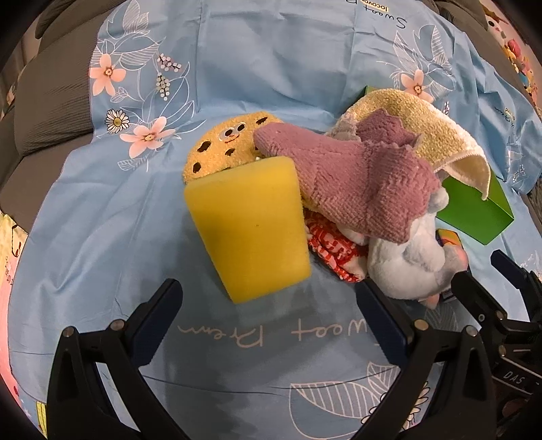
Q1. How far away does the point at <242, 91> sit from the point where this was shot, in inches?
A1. Approx. 12.2 inches

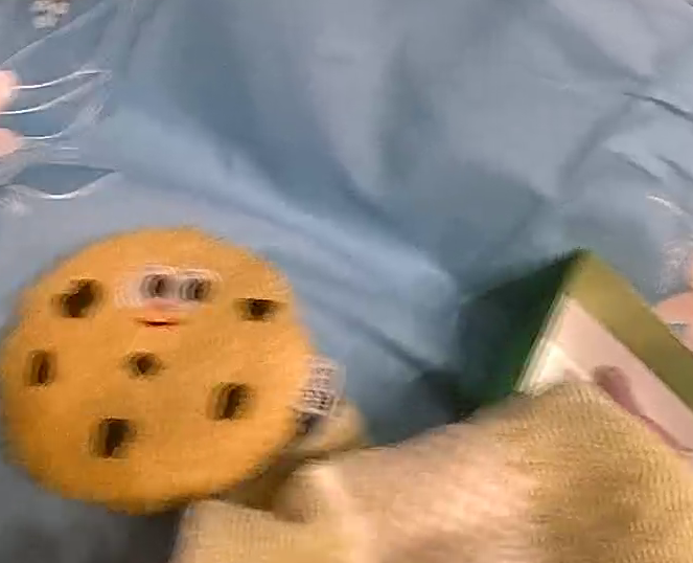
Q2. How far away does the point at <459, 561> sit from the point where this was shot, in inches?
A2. Approx. 6.9 inches

